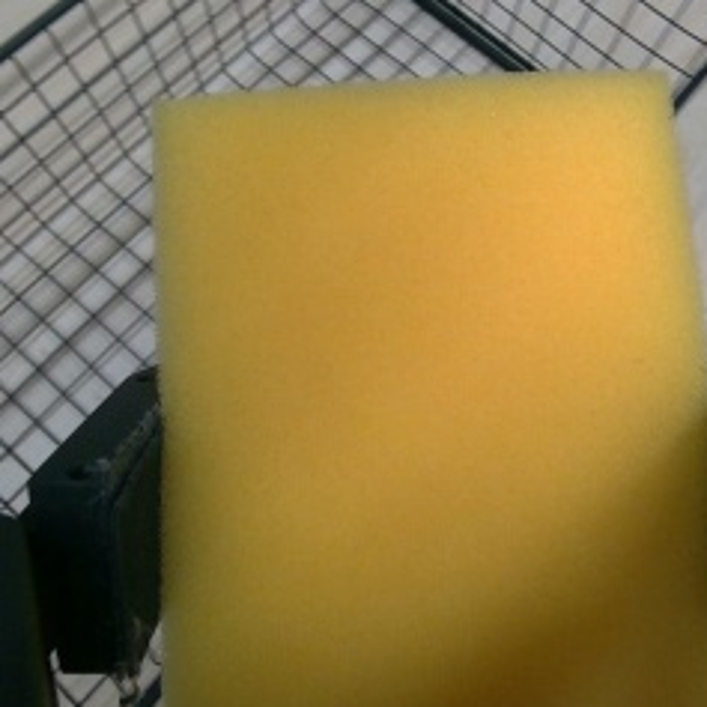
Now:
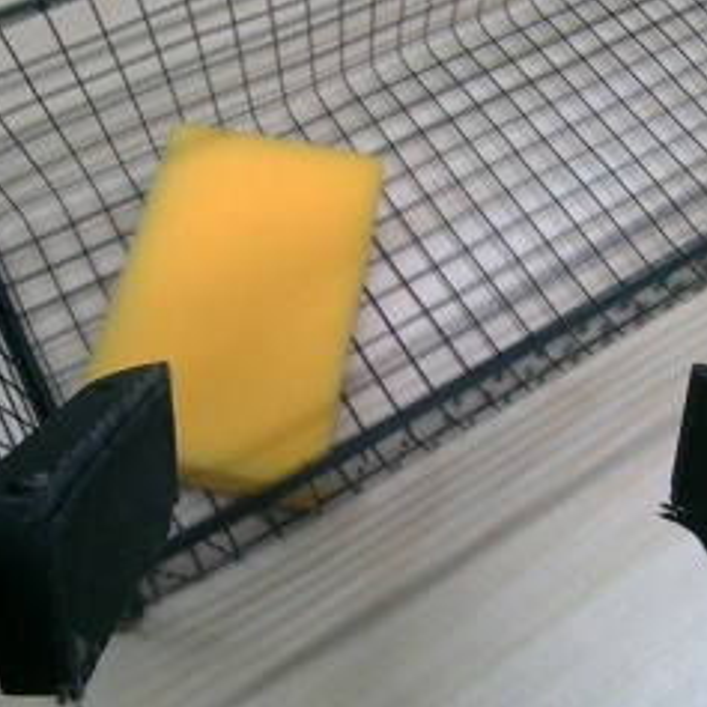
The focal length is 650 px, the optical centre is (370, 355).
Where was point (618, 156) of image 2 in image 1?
hidden
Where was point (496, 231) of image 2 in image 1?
hidden
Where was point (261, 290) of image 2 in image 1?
out of view
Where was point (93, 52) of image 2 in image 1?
out of view
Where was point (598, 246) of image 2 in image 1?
hidden
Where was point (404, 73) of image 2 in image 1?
[35, 272]
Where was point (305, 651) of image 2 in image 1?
out of view
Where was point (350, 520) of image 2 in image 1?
out of view
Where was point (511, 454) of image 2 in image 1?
hidden
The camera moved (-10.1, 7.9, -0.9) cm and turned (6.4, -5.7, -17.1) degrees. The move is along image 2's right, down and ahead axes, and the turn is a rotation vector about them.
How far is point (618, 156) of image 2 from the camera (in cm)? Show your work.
Match in image 1: hidden, so can't triangulate
Depth by eye ≈ 24.7 cm
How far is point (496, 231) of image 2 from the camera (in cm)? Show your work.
Match in image 1: hidden, so can't triangulate
Depth by eye ≈ 23.4 cm
